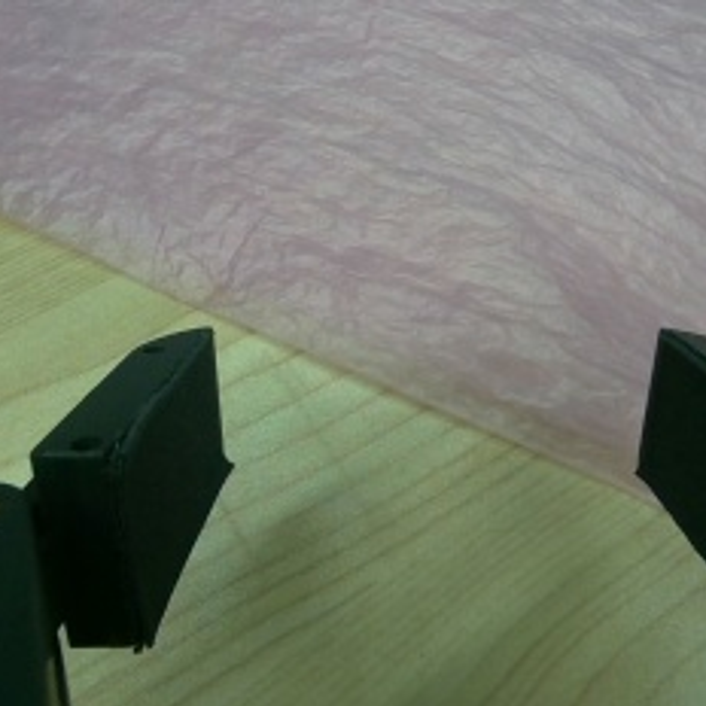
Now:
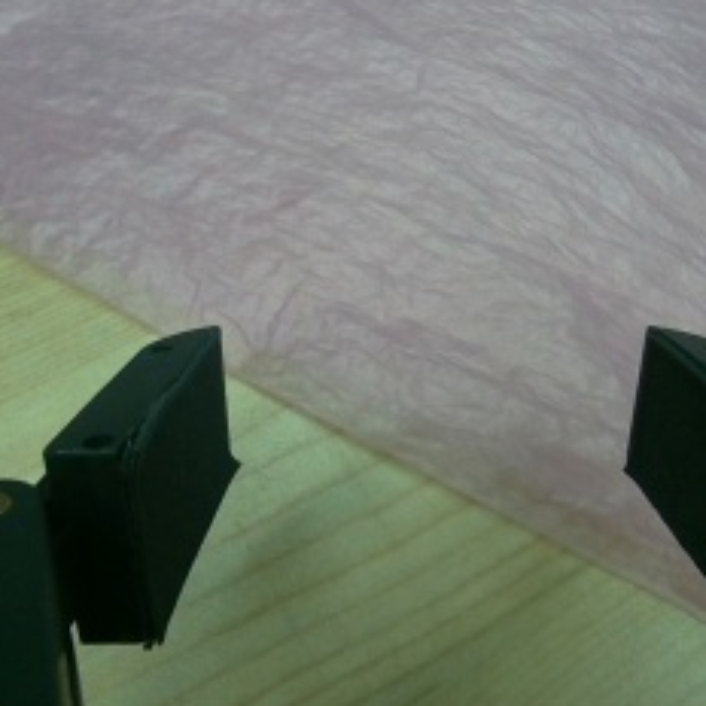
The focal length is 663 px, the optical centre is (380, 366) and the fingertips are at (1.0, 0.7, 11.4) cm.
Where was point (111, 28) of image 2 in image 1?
out of view
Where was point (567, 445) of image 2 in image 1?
[512, 349]
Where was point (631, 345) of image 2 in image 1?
[573, 262]
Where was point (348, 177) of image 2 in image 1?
[302, 123]
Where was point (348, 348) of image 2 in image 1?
[305, 276]
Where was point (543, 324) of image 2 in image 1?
[489, 244]
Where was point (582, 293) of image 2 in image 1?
[526, 215]
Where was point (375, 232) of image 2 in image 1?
[329, 171]
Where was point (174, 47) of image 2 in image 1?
[132, 12]
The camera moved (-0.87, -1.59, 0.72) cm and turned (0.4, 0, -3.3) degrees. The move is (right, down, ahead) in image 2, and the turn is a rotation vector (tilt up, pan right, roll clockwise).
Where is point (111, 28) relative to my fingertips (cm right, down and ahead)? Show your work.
Match in image 1: out of view, so can't triangulate
Estimated depth ≈ 19.2 cm
Right of the camera ≈ -7.9 cm
Down from the camera ≈ -9.9 cm
Offset = (right, down, depth) - fingertips = (-7.9, -9.9, 19.2) - (1.0, 0.7, 11.4) = (-8.9, -10.6, 7.8) cm
Would the fingertips close on that exact spot? no
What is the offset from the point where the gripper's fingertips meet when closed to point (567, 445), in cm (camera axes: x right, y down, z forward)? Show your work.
Match in image 1: (512, 349)
Lens distortion: small
Without the rotation = (512, 349) rotated by (-0.4, 0, 3.3) degrees = (513, 361)
Disparity in y = 361 - 445 = -84 px
Pixels from centre = 361 - 366 = -5 px
Depth = (focal length * move down - pixels from centre * move ahead) / disparity = (663 * (-1.59) - (-5) * 0.72) / (-84) = (-1054.17 - (-3.6)) / (-84) = -1050.57 / (-84) = 12.5 cm
Right of the camera = (x - centre x) * depth / focal length = (567 - 380) * 12.5 / 663 = 3.5 cm
Down from the camera = (y - centre y) * depth / focal length = (445 - 366) * 12.5 / 663 = 1.5 cm
Offset = (right, down, depth) - fingertips = (3.5, 1.5, 12.5) - (1.0, 0.7, 11.4) = (2.5, 0.8, 1.1) cm
Would the fingertips close on that exact spot? maybe
